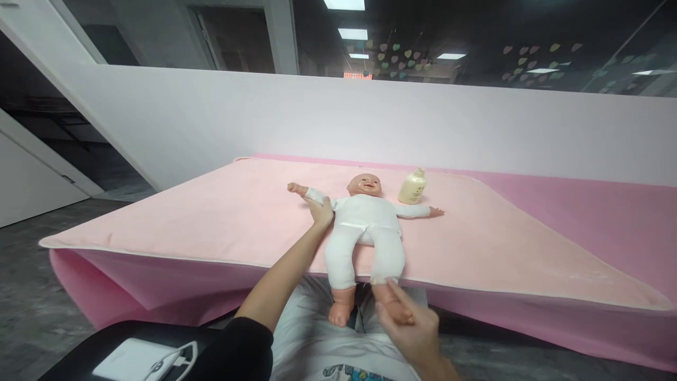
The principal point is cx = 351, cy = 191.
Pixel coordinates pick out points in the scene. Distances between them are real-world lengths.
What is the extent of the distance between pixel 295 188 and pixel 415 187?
1.241ft

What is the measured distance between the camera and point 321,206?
0.451 meters

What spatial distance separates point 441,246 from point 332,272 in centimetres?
27.3

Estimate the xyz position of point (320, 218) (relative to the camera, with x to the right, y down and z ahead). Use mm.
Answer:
(-80, 92, 424)

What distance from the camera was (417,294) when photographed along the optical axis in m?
0.542

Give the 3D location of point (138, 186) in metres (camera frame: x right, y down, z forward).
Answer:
(-1.989, -0.064, 1.533)

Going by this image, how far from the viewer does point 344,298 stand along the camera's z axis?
29.2cm

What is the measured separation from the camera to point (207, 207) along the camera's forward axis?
1.635ft

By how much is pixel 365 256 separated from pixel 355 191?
252 mm

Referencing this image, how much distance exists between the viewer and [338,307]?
28.9 cm

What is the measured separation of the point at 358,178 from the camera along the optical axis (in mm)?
555

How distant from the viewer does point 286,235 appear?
16.46 inches

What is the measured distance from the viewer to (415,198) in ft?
1.894

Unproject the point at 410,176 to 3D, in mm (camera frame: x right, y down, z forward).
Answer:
(194, -63, 544)

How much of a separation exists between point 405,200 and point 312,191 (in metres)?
0.325

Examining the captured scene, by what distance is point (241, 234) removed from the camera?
415mm

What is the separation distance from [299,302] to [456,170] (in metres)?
1.098

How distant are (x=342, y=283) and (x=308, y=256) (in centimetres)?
9.7

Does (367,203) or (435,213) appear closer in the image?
(367,203)
